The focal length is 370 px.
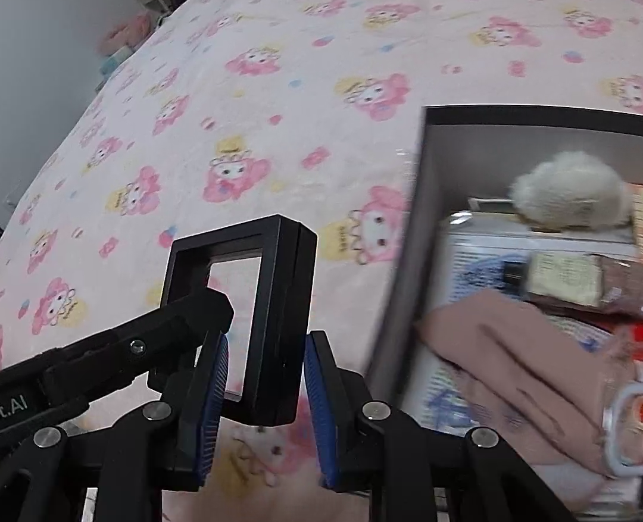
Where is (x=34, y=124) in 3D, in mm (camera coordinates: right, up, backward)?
(-1508, 737, -1418)

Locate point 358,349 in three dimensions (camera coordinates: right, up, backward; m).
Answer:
(0.029, -0.066, -0.269)

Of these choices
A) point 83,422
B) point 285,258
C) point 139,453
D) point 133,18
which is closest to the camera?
point 139,453

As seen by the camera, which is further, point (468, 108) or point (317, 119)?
point (317, 119)

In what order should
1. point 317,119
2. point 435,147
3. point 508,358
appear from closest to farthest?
point 508,358, point 435,147, point 317,119

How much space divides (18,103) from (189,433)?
2.155 m

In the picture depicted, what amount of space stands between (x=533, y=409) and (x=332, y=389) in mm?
144

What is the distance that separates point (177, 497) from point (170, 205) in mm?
331

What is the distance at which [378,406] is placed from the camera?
3.26 inches

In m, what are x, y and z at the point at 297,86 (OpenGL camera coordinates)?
(-0.027, 0.235, -0.456)

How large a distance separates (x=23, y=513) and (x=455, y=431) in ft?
0.676

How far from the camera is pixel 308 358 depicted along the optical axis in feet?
0.372

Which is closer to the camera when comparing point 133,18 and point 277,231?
point 277,231

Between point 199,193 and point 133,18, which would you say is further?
point 133,18

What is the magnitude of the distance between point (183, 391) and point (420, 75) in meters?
0.433

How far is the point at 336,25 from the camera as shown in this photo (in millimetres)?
516

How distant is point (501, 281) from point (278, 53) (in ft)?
1.573

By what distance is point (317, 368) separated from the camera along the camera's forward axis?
0.102m

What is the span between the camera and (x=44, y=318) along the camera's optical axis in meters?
0.354

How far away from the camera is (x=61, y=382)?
0.070 meters

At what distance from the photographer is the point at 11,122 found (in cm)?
129.4

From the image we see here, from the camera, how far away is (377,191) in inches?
13.30

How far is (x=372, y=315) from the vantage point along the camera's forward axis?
0.280 metres
